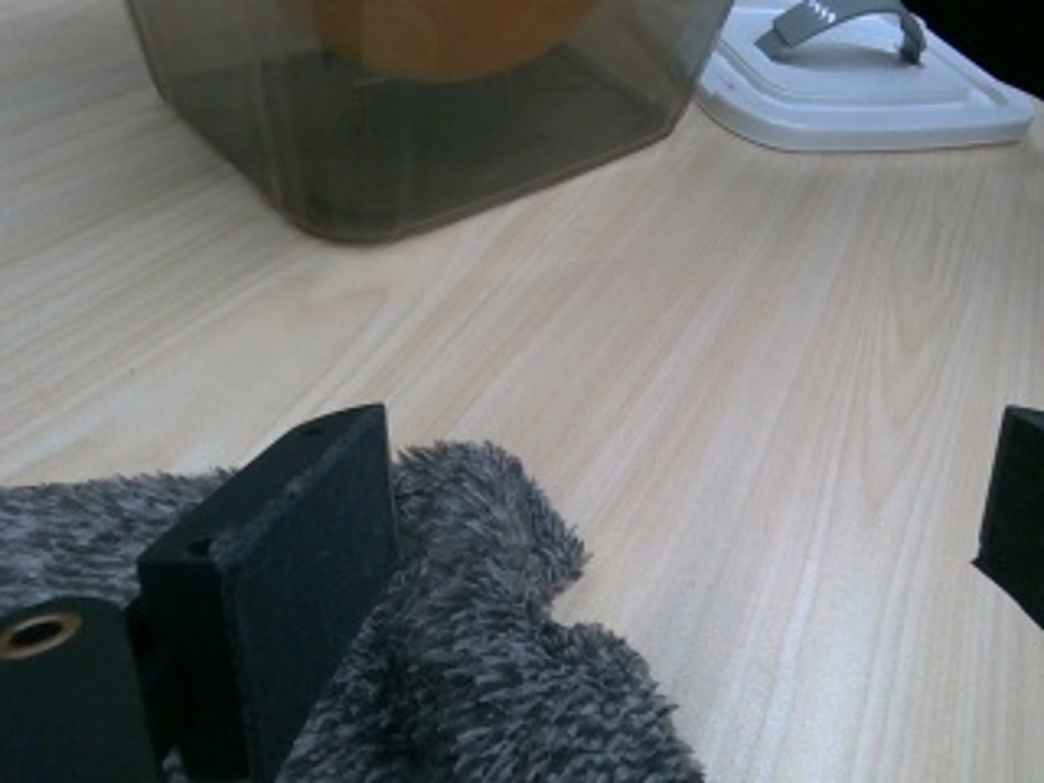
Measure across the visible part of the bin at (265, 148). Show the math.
Real span ≈ 19.3 cm
Edge pixels: (187, 120), (676, 120)
Span in pixels = 676 - 187 = 489 px
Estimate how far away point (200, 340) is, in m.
0.20
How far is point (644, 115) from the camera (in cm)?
30.1
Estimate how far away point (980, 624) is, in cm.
19.8
